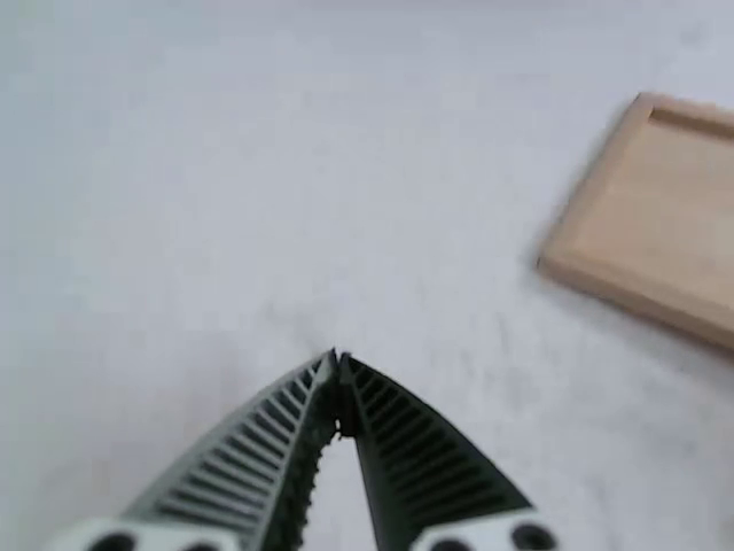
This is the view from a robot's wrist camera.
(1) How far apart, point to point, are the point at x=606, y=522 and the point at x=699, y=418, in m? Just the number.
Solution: 0.048
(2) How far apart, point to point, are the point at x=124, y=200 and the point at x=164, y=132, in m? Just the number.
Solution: 0.046
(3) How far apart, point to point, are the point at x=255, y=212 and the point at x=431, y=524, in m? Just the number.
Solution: 0.180
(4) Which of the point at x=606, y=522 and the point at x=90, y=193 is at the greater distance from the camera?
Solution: point at x=90, y=193
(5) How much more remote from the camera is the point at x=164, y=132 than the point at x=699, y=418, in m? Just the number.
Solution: 0.101
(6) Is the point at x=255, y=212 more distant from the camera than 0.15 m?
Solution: Yes.
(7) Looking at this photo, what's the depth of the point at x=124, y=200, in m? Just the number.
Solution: 0.247
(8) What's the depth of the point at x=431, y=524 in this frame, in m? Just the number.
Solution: 0.081
